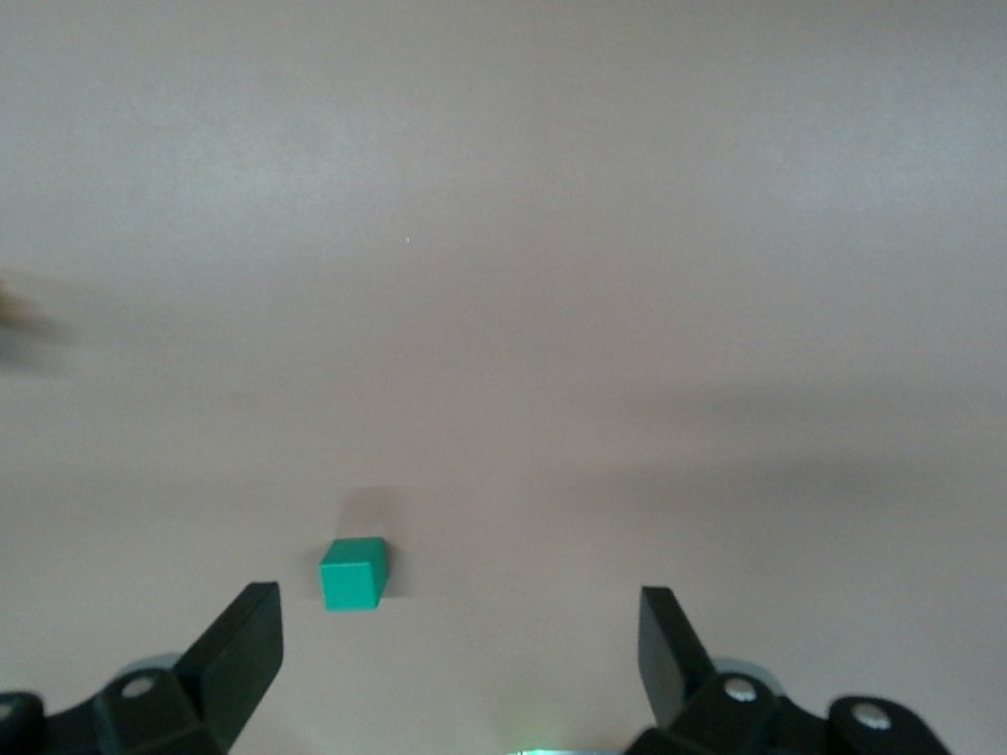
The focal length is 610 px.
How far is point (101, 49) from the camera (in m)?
0.508
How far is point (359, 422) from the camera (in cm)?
57.5
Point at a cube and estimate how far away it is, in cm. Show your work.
Pixel: (354, 567)
Endpoints: (353, 538), (353, 609)
Apparent size = 609 - 538 = 71 px
True size ≈ 6.6 cm
Depth = focal length · true size / apparent size = 610 · 6.6 / 71 = 56.7 cm
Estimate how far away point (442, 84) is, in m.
0.512
